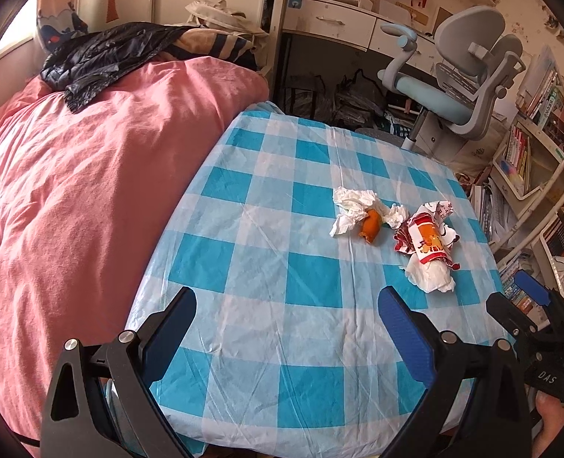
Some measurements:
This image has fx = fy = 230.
**Question:** does the surface at (208,81) sit further than 600 millimeters away from the lens
**Answer:** No

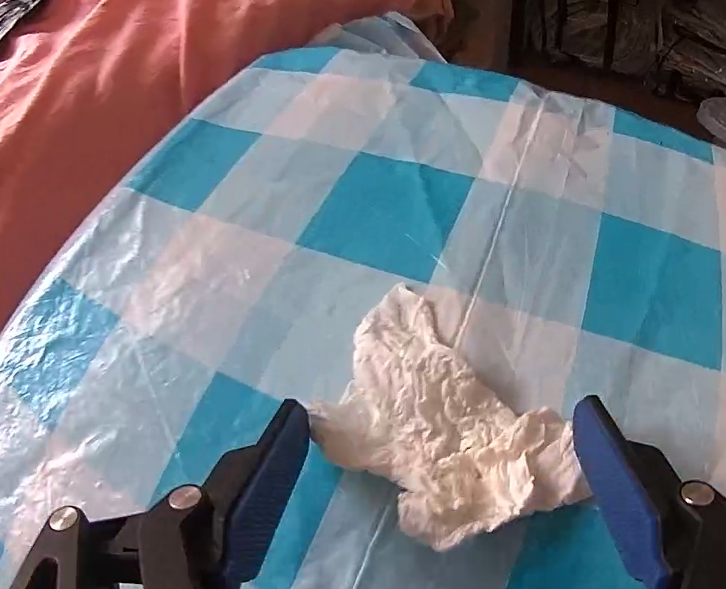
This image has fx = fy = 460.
**Question:** does the surface at (373,506) sit further than 86 millimeters away from the lens
**Answer:** Yes

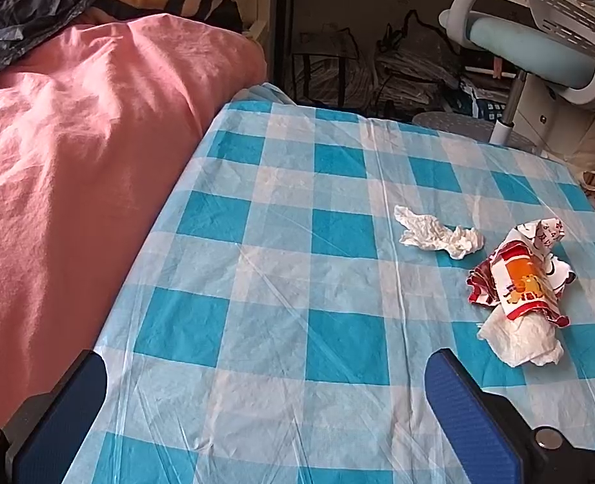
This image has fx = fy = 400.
**Question:** does the surface at (151,294) sit further than 400 millimeters away from the lens
**Answer:** No

